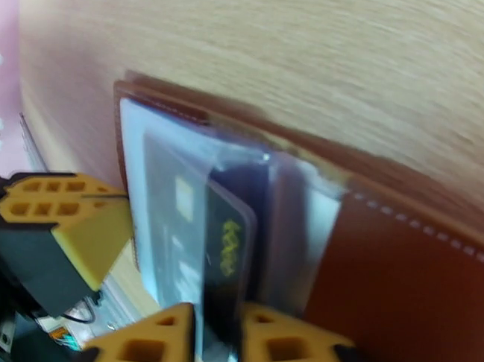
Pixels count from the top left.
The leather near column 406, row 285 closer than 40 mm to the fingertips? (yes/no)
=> No
